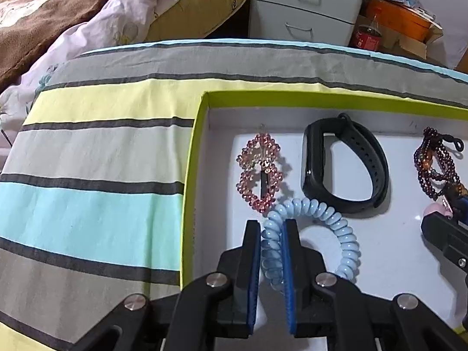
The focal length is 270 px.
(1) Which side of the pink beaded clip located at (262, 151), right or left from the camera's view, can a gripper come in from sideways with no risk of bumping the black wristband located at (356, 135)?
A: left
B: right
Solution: A
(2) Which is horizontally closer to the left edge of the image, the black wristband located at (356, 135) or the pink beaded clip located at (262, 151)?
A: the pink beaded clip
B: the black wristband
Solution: A
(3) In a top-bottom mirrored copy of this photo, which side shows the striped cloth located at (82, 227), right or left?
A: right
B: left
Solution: B
